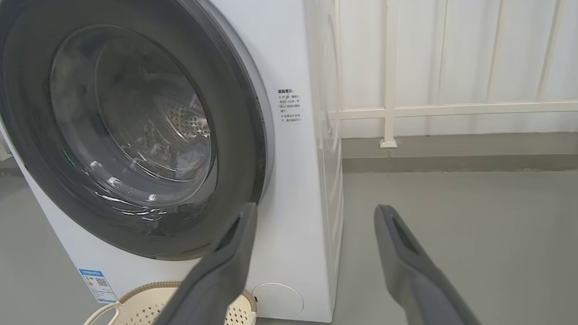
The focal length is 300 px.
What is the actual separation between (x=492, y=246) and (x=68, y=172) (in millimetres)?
961

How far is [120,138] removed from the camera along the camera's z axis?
1.859ft

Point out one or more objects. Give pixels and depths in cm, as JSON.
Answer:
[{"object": "white railing", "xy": [494, 108], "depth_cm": 107.6}]

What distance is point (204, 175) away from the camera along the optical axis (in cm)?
48.6

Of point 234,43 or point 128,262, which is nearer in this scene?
point 234,43

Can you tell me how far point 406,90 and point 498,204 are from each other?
1.736 ft

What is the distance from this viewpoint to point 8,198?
4.746 ft

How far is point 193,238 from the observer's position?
18.90 inches

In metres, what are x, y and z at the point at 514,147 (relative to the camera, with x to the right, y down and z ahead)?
(0.881, -0.058, 1.089)

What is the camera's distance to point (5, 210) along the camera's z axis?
1331 millimetres

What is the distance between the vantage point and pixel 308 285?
0.542m

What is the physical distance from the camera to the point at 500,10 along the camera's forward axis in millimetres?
950

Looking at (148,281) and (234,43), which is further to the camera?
(148,281)

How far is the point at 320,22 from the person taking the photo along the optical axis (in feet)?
1.478

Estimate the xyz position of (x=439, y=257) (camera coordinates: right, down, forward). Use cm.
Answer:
(38.4, 24.4, 72.3)

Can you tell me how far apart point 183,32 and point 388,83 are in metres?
0.881

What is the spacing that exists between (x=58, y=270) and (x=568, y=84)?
183.4 centimetres

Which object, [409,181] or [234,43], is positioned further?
[409,181]
